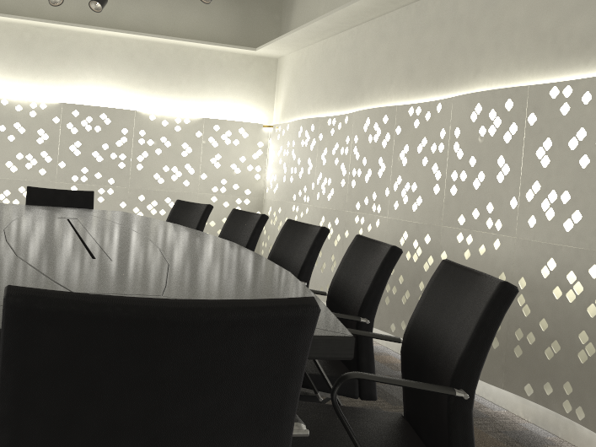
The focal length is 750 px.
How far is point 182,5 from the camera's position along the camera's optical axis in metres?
6.36

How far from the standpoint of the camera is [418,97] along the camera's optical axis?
14.0 ft

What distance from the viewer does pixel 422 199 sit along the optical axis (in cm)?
399

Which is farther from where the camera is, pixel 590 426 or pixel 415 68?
pixel 415 68

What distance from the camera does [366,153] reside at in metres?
4.68

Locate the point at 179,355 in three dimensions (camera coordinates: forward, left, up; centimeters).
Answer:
(96, 15, -17)

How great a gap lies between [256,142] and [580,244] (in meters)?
4.00

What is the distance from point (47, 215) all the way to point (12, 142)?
2.60 meters

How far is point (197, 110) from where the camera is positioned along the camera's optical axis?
648cm

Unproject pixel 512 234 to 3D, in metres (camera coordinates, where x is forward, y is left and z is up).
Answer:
(3.29, -0.92, -0.04)

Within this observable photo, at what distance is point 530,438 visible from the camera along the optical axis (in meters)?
3.00

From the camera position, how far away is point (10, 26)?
232 inches

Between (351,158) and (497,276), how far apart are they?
1.73 m

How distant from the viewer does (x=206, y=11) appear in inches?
253

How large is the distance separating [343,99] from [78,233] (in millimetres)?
2869

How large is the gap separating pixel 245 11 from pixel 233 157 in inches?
51.9

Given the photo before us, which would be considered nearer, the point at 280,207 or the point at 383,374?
the point at 383,374

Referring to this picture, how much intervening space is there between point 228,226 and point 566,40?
1.78 m

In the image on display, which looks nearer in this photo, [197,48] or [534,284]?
[534,284]

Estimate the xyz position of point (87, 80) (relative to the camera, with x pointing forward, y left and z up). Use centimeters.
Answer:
(613, 177, 120)

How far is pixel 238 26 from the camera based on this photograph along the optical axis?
6543 mm

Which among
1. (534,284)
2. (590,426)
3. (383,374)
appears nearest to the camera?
(590,426)

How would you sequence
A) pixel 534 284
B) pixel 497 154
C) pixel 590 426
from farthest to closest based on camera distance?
pixel 497 154, pixel 534 284, pixel 590 426
